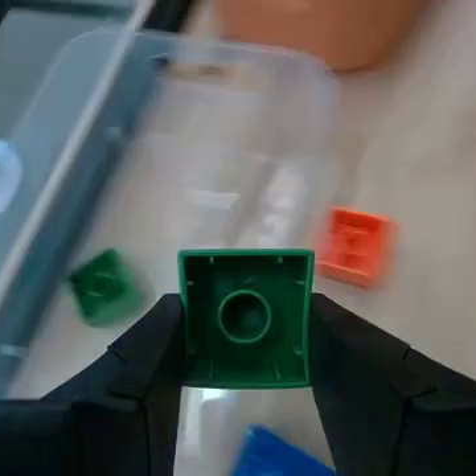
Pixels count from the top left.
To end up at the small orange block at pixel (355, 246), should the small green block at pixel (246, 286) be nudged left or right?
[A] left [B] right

[B] right

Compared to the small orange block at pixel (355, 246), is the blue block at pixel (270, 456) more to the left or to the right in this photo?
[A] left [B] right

[A] left

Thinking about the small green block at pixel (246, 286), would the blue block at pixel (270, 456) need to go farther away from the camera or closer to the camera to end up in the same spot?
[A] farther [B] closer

[B] closer

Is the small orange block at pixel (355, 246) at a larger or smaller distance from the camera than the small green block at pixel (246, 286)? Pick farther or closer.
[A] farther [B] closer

[A] farther

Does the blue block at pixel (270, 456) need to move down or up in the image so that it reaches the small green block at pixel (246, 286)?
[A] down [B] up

[B] up

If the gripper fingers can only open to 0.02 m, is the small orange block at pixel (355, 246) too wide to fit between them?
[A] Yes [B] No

[A] Yes

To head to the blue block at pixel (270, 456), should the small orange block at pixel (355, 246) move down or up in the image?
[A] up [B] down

[B] down

